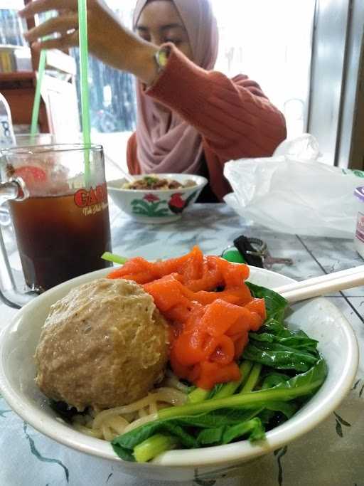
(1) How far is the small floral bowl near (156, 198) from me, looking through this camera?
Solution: Roughly 772 millimetres from the viewpoint.
